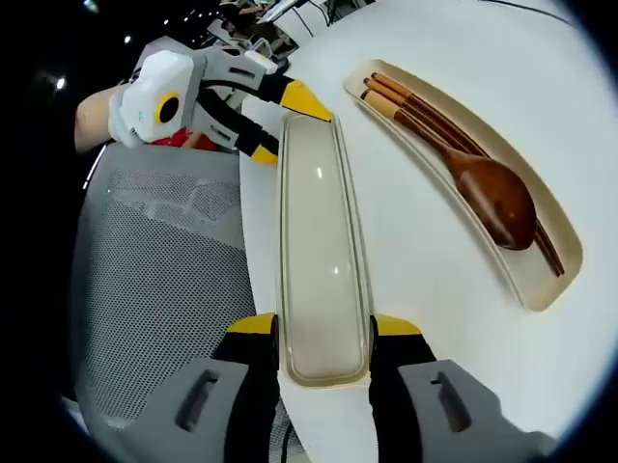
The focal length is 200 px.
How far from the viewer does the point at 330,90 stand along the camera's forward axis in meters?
0.215

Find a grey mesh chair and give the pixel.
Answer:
(164,280)

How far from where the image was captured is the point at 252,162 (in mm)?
282

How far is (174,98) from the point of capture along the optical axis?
0.106 meters

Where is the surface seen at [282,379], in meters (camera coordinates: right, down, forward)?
(-0.037, 0.152, 0.157)

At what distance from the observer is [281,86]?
0.133m

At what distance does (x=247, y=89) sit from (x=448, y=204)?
0.579 ft

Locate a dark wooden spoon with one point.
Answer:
(497, 198)

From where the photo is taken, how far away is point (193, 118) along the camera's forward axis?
0.495 feet

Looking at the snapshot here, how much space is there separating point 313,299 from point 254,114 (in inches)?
14.32

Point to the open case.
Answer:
[555, 280]

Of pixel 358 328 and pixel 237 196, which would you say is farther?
pixel 237 196

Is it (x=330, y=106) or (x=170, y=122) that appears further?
(x=330, y=106)

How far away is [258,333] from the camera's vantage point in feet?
0.276

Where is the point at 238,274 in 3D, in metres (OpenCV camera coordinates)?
(-0.102, 0.062, 0.239)

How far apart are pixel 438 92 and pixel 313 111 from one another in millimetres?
103

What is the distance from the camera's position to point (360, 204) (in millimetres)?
152

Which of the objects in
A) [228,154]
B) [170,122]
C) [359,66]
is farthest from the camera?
[228,154]

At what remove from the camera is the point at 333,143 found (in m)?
0.173

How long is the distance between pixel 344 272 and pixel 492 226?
9.6 centimetres
